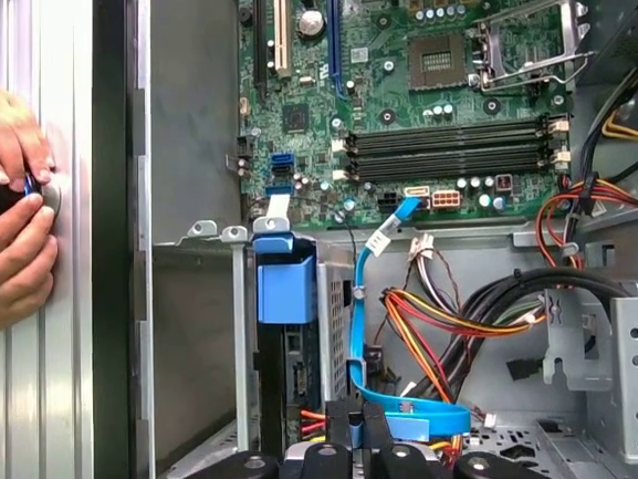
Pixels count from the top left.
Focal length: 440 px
distance camera point (527, 113)
A: 30.4 centimeters B: 17.3 centimeters

A

How far away does point (72, 454) sit from the point where this was shot?
A: 39.6 centimeters B: 18.9 centimeters

A

So how far away from us is point (127, 249) in this picture?
A: 19.7 centimeters B: 92.2 centimeters C: 199.2 centimeters D: 42.7 centimeters

A

As seen in the photo, which lies farther from the camera: point (420, 461) or point (213, 42)?
A: point (420, 461) B: point (213, 42)

B

